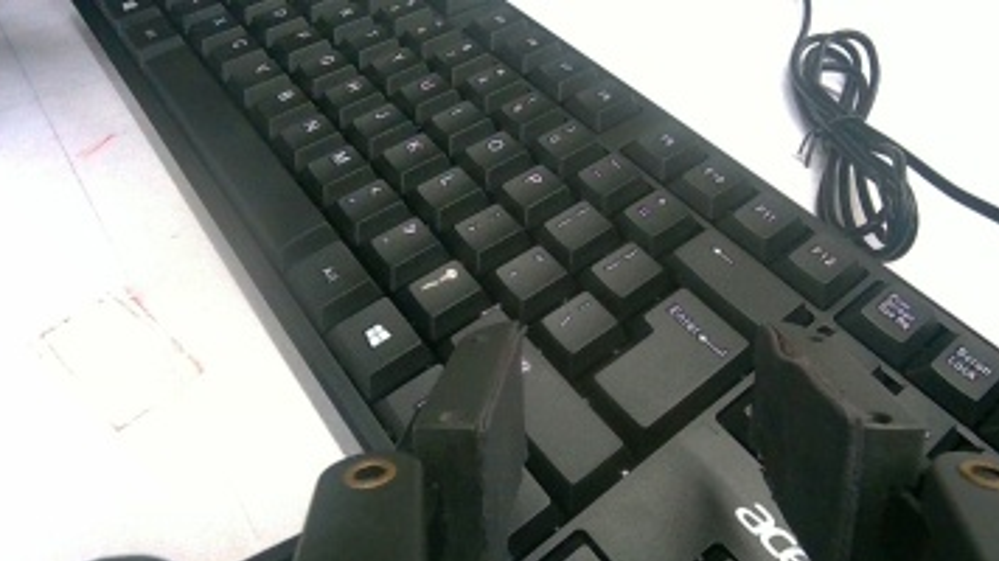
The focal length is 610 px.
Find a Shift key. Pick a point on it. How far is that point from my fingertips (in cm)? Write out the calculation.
Where the fingertips would meet: pixel (633, 371), depth: about 11.2 cm
Shift key: pixel (658, 385), depth: about 13.3 cm
Forward = object depth - fingertip depth = 13.3 - 11.2 = 2.1 cm
Right of the fingertips: about 0.7 cm
Down from the fingertips: about 0.4 cm
Distance = sqrt(forward^2 + right^2 + down^2) = sqrt(2.1^2 + 0.7^2 + 0.4^2) = 2.2 cm
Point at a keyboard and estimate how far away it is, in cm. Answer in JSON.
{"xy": [447, 186], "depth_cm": 16.6}
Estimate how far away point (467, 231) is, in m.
0.157
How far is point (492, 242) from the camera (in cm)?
15.5
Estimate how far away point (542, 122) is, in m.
0.183
